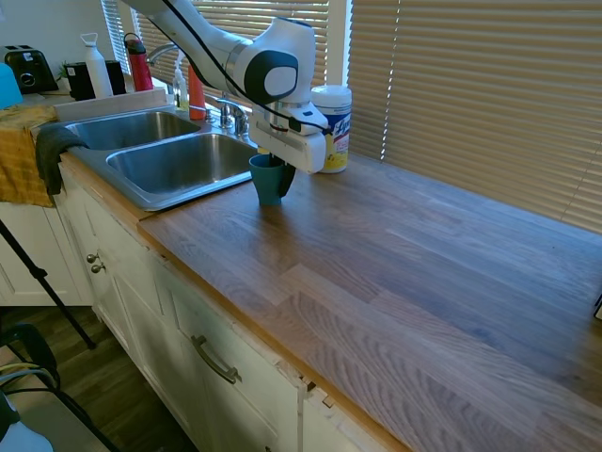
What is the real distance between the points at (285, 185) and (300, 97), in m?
0.194
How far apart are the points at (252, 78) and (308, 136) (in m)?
0.153
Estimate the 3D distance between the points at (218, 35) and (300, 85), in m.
0.156
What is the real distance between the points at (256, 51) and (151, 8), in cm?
16.8
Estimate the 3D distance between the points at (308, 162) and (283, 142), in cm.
7.4
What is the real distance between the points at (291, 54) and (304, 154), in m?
0.177
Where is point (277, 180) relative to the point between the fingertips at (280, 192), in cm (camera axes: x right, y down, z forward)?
-0.5, -2.5, -1.5
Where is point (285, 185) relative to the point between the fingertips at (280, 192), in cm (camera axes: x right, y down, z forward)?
1.2, -1.1, -3.5
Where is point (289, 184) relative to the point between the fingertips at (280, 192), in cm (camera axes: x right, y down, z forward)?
2.0, -1.5, -3.0
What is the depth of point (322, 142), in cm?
68.7
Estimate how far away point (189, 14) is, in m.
0.557
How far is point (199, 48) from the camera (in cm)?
60.3
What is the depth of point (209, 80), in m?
0.634
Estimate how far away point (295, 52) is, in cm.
60.9
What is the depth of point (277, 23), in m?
0.595
